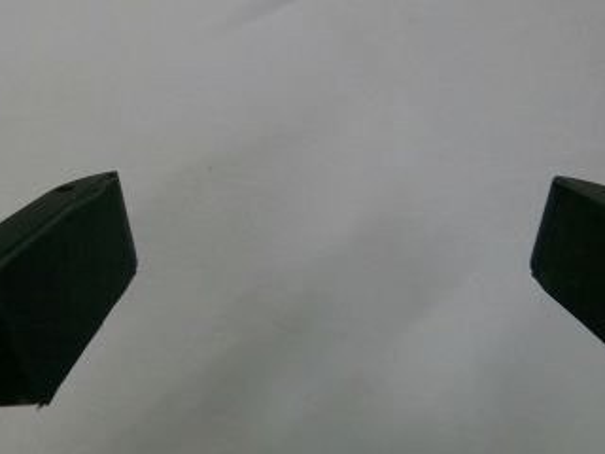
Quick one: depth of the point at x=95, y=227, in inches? around 3.1 inches
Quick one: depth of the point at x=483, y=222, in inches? around 7.0 inches
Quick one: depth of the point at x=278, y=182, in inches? around 7.3 inches
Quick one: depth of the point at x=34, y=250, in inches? around 2.5 inches
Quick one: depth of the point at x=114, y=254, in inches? around 3.3 inches
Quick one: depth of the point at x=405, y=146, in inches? around 7.7 inches
